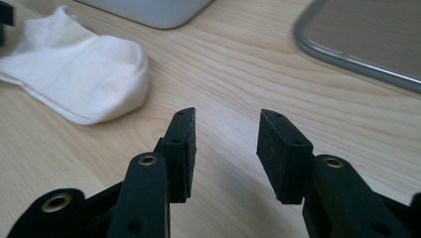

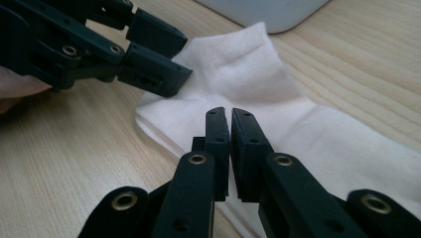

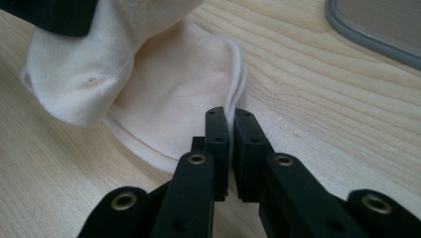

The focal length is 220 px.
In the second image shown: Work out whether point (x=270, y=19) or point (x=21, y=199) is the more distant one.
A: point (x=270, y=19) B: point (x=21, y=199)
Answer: A
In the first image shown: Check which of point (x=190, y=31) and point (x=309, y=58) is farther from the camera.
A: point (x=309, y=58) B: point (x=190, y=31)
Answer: B
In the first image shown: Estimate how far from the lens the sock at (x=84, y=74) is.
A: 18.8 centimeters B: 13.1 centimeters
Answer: A
